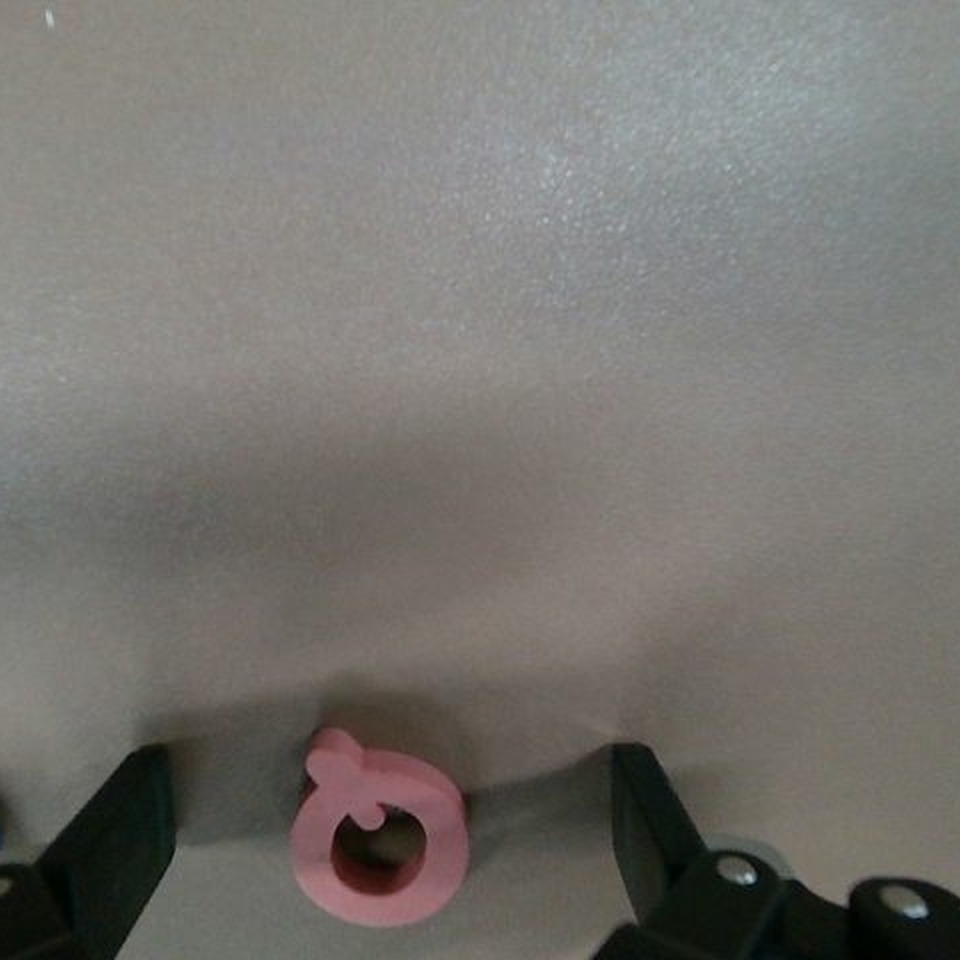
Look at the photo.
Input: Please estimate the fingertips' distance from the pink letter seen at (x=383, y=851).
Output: 2.0cm
